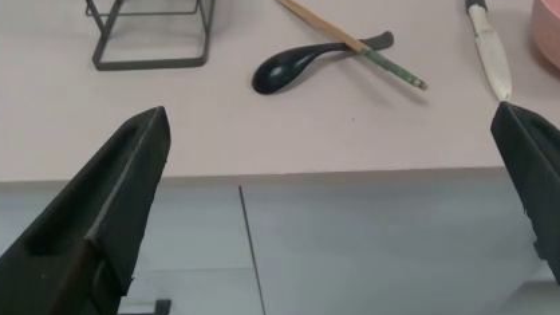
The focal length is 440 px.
Of the two, the spot at (244, 188) and the spot at (324, 20), which is closest to the camera? Answer in JSON.
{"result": "spot at (244, 188)"}
distance from camera to the spot at (385, 311) in centimeters? Answer in JSON.
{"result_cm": 74}
Is it more than 85 centimeters from the camera to the spot at (409, 216)? Answer in JSON.
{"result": false}
When you look at this photo, can you tell me which of the two, the spot at (397, 15) or the spot at (320, 148), is positioned farther away from the camera that took it? Answer in JSON.
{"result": "spot at (397, 15)"}
Along the viewing direction, how far away is the spot at (294, 121) in centimeters? Answer in JSON.
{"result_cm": 41}
